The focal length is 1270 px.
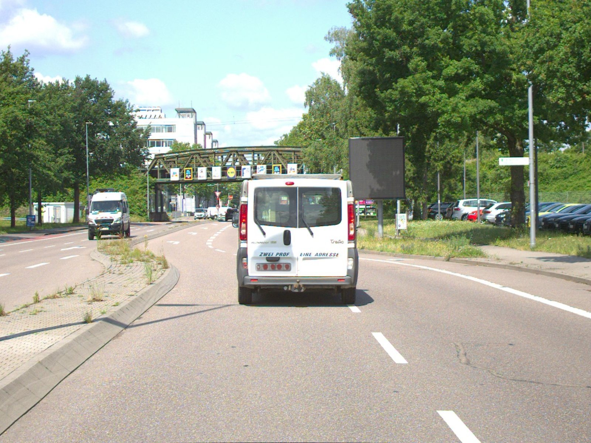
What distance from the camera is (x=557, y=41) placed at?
30.9 metres

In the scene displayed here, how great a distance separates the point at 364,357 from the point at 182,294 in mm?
9535

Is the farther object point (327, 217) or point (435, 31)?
point (435, 31)

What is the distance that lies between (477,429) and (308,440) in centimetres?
130

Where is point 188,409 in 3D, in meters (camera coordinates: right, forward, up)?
(-0.82, 9.67, -1.43)

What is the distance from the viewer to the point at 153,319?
1726cm

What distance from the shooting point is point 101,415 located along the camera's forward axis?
9297 millimetres

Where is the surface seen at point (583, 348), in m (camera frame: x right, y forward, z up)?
(3.21, 14.17, -1.41)

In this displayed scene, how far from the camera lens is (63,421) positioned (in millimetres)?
9024

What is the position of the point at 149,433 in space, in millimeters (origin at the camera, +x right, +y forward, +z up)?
(-987, 8538, -1426)

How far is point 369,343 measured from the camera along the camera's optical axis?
14370mm

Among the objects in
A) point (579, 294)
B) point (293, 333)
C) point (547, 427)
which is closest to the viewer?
point (547, 427)

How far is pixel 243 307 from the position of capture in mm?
19422

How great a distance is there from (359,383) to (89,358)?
2.78 m

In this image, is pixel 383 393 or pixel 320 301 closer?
pixel 383 393

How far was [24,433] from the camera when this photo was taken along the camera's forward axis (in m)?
8.52

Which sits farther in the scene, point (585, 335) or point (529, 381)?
point (585, 335)

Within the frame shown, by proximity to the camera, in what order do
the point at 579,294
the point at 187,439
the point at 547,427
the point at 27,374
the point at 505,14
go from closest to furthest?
1. the point at 187,439
2. the point at 547,427
3. the point at 27,374
4. the point at 579,294
5. the point at 505,14

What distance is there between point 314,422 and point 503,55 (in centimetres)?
4495

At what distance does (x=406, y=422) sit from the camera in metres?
9.13

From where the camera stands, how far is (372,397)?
10358mm

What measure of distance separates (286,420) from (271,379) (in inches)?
86.2

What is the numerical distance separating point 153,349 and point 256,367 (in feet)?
6.18
